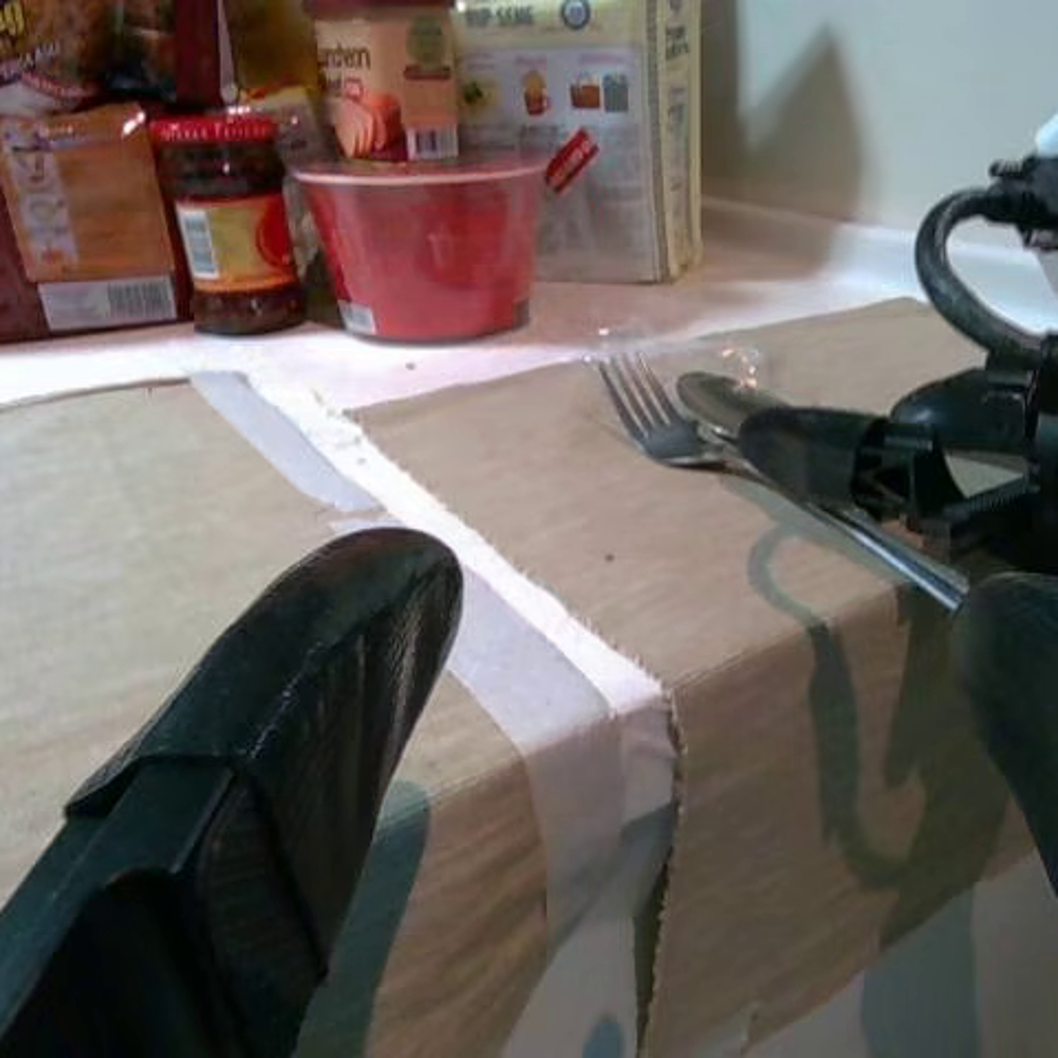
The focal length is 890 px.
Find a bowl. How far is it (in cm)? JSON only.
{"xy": [428, 241], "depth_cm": 44.0}
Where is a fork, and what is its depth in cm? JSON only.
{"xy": [668, 435], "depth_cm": 33.2}
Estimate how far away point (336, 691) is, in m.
0.07
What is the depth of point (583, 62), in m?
0.52
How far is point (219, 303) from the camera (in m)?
0.48
